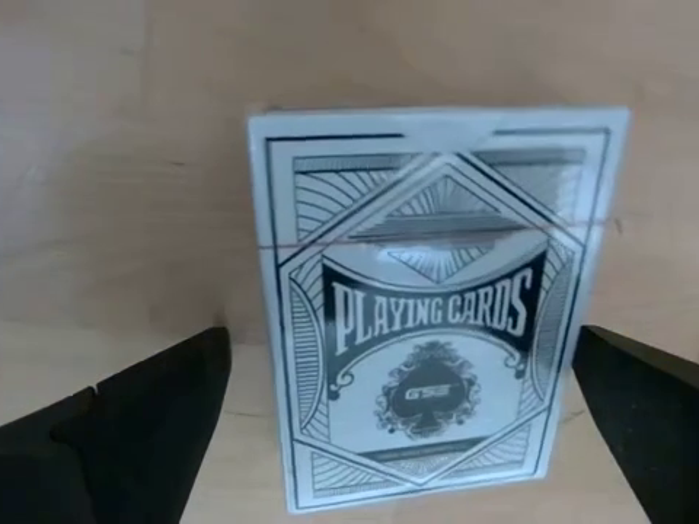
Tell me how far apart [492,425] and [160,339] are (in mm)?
78

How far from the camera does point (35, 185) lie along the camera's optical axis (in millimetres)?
88

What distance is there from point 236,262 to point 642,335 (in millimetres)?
111

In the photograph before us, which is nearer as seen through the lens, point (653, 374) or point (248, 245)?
point (653, 374)

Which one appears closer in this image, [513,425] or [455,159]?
[455,159]

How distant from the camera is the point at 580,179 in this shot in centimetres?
8.9

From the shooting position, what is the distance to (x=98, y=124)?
8.6cm

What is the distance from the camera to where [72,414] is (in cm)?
6.5

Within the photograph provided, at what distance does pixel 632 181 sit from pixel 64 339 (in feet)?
0.43

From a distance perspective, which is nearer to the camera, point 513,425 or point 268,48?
point 268,48

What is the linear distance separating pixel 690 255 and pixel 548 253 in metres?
0.05

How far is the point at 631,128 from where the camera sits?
4.03 inches

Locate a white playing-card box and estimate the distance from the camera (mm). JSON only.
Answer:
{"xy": [433, 291], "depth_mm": 93}

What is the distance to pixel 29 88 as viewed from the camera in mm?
82

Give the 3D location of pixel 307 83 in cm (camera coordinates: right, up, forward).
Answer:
(-0.8, 3.3, 8.8)

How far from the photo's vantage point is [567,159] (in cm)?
8.7

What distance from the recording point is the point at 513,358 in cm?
10.2

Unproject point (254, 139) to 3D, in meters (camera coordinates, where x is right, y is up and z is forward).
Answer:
(-0.016, 0.021, 0.080)
